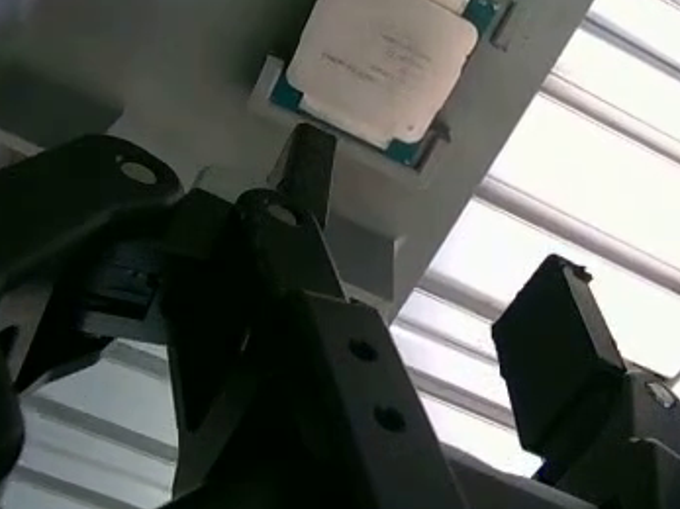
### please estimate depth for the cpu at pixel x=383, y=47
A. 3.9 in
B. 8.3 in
B

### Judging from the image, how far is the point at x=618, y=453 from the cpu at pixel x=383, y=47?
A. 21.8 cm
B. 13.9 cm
B

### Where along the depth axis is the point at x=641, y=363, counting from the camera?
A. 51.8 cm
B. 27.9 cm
B

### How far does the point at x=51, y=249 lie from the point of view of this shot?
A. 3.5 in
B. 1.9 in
A

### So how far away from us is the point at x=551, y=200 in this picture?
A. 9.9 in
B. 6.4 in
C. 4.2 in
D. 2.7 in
A

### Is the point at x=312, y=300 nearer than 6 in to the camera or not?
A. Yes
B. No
A

